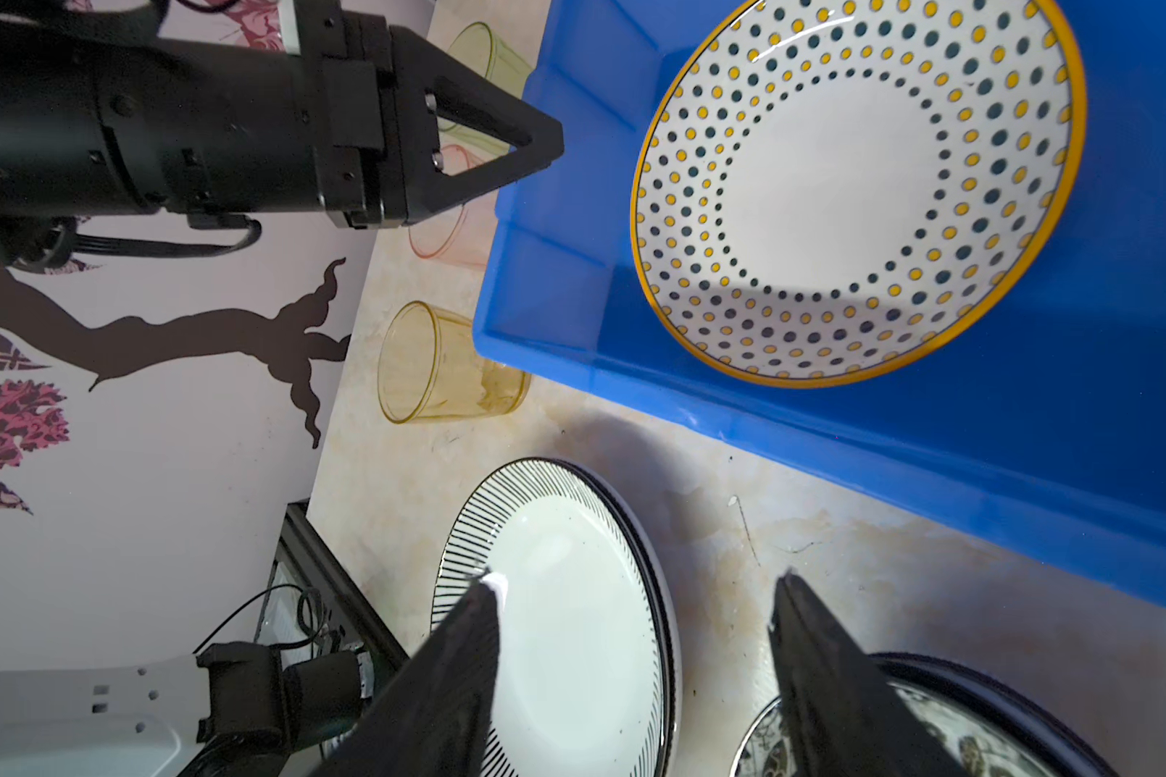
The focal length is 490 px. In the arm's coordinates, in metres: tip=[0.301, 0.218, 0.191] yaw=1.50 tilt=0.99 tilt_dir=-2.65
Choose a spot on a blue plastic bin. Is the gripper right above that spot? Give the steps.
Blue plastic bin: at (1119, 430)
Going straight down, the gripper lands at: (870, 540)
Offset right in the picture ≈ 0.092 m
Offset up in the picture ≈ 0.039 m
Picture right, in the arm's axes = (cos(yaw), sin(yaw)) = (cos(1.50), sin(1.50)) = (0.071, 0.997)
Picture up, in the arm's axes = (-sin(yaw), cos(yaw)) = (-0.997, 0.071)
Move = offset right · picture right + offset up · picture up = 0.092 · (0.071, 0.997) + 0.039 · (-0.997, 0.071) = (-0.032, 0.094) m
Target = tip + move = (0.301, 0.218) + (-0.032, 0.094) = (0.269, 0.312) m
Distance to move = √((-0.032)² + 0.094²) = 0.099 m
Lined up (within 0.02 m)? 0.099 ≥ 0.02, so no
